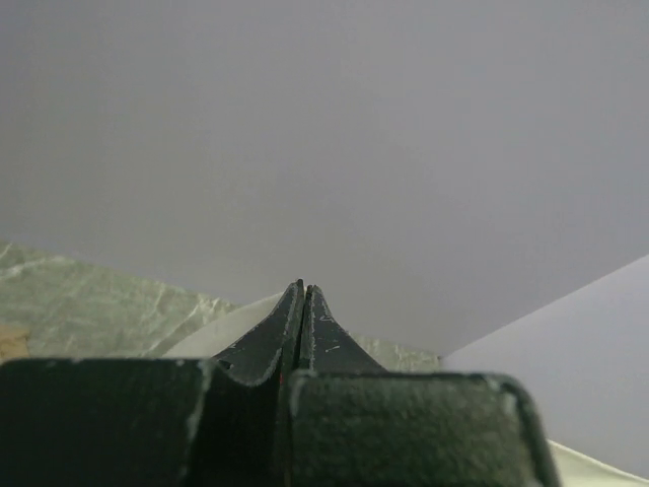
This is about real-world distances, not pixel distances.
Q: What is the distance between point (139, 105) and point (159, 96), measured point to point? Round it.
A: 3 cm.
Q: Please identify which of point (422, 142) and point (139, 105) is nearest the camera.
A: Point (139, 105).
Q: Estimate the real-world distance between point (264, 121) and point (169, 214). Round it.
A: 22 cm.
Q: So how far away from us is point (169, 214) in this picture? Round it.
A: 59 cm.
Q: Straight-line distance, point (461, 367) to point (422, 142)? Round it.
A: 75 cm.
